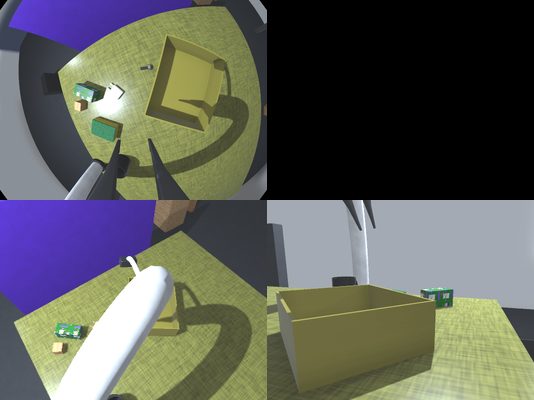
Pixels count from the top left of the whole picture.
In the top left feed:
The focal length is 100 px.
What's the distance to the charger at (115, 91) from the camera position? Depth: 37.0 centimetres.
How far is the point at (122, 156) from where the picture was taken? Its depth is about 40.0 centimetres.
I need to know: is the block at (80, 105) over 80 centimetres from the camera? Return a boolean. false
